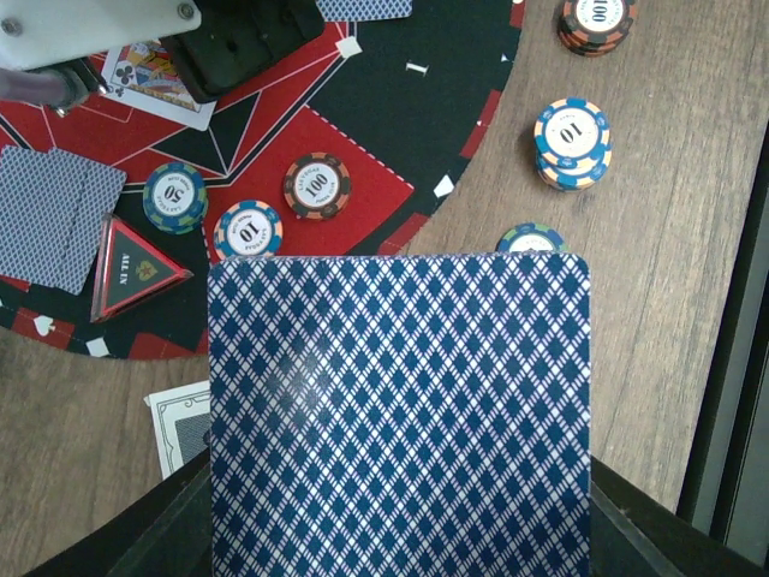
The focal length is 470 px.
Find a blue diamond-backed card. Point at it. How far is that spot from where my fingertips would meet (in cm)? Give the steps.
Where the fingertips would meet: at (392, 464), depth: about 9.5 cm
Blue diamond-backed card: at (401, 399), depth: about 7.2 cm
Forward = object depth - fingertip depth = 7.2 - 9.5 = -2.3 cm
Right of the fingertips: about 0.1 cm
Down from the fingertips: about -1.8 cm
Straight-line distance = sqrt(forward^2 + right^2 + down^2) = sqrt((-2.3)^2 + 0.1^2 + (-1.8)^2) = 2.9 cm
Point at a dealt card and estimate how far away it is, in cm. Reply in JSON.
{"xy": [139, 75], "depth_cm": 30.5}
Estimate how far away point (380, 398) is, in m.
0.072
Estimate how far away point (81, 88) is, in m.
0.179
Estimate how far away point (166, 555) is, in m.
0.060
